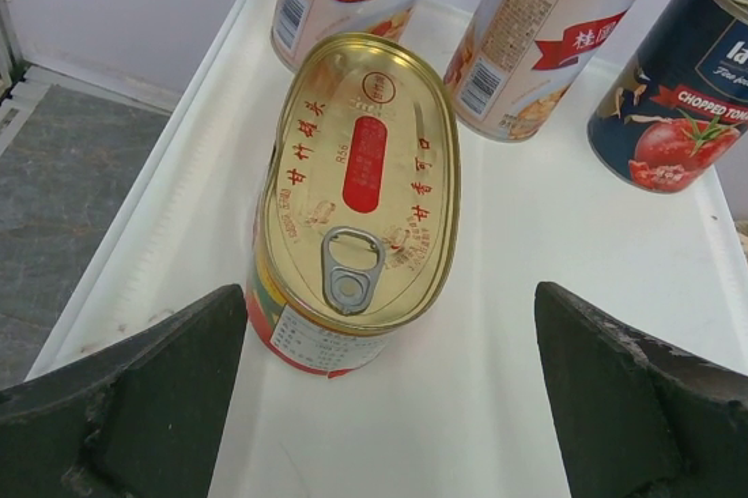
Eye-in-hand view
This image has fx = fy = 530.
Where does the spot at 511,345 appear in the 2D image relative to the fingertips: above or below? In the 2D image, the spot at 511,345 is below the fingertips.
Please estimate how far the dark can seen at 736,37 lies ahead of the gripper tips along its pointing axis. Looks like 13.1cm.
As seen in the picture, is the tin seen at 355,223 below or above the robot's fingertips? The tin seen at 355,223 appears above the robot's fingertips in the picture.
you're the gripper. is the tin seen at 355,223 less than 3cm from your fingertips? No.
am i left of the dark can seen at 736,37 Yes.
